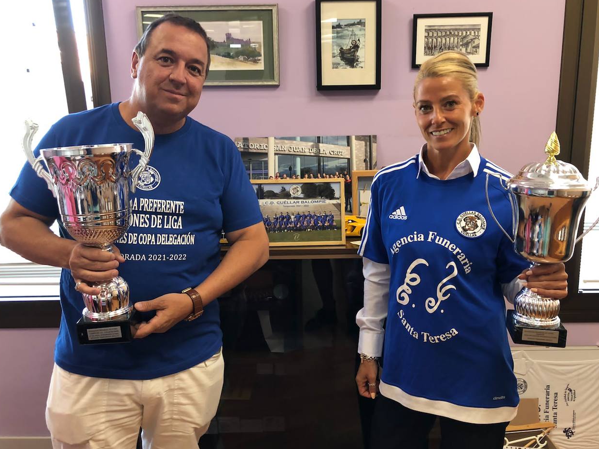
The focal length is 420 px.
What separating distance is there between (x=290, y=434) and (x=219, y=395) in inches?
20.5

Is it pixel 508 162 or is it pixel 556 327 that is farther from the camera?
pixel 508 162

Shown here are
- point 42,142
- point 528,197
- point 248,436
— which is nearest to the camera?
point 528,197

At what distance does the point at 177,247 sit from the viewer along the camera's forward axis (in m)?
1.08

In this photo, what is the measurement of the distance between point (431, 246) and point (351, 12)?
3.62ft

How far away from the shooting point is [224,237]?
4.36 ft

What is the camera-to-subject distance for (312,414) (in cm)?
158

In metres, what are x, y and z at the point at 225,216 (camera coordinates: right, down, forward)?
(-0.20, -0.02, 1.17)

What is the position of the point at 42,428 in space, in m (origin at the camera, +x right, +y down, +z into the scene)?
(-1.19, 0.95, 1.97)

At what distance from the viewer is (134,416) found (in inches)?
44.3

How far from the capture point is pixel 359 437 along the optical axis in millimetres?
1586

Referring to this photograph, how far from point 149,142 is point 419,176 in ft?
2.15

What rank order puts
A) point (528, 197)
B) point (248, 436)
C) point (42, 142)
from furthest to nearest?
point (248, 436) → point (42, 142) → point (528, 197)

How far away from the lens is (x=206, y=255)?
113 cm

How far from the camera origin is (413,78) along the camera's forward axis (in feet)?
5.53

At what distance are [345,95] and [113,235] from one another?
3.67 ft

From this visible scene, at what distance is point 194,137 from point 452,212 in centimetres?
69

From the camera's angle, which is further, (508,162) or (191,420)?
(508,162)

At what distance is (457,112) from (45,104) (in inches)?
67.9

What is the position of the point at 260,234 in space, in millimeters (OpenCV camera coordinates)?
(-109, 27, 1189)

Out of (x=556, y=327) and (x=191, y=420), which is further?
(x=191, y=420)

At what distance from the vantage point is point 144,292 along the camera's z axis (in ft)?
3.51

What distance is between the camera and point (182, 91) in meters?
1.04
